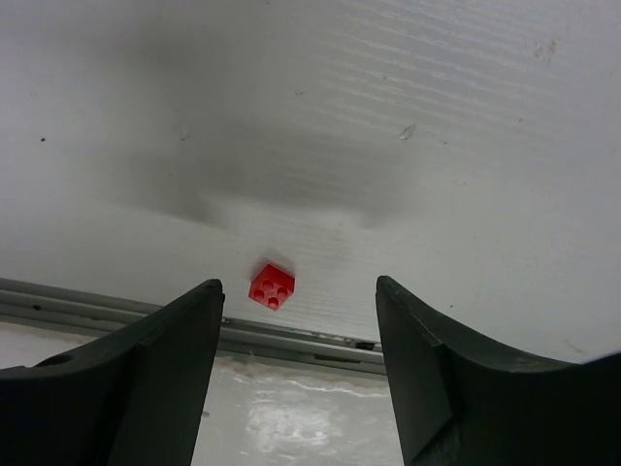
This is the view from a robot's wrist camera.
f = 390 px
Q: what is distance of the point at 88,69 to the camera
Answer in mm. No need to be exact. Answer in a sentence.
A: The depth is 134 mm.
Q: Need to know if the point at 394,216 is further from the camera than the point at 438,102.
A: Yes
Q: camera to the point at 345,35 distance pls
Answer in mm. No need to be exact. Tell me briefly.
A: 127 mm, roughly.
Q: What's the camera's distance to the point at 441,403? Answer in mm. No need to be exact. Tell me briefly.
A: 75 mm, roughly.
